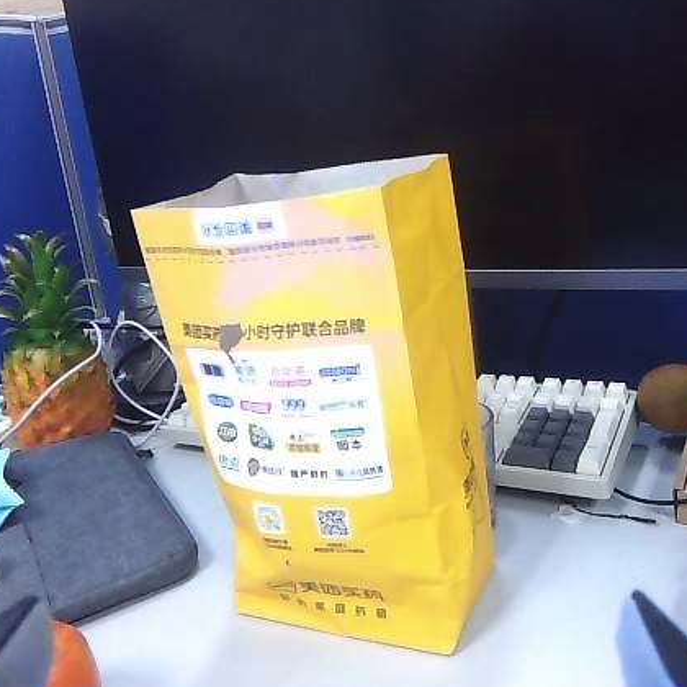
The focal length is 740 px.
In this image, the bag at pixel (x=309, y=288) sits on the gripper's left.
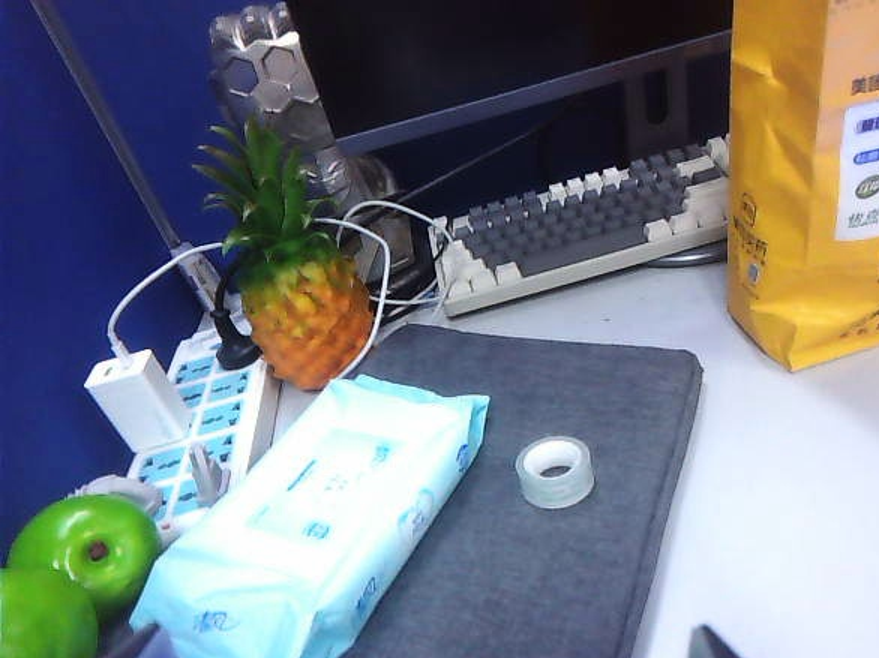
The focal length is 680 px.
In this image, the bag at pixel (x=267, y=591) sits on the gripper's left.
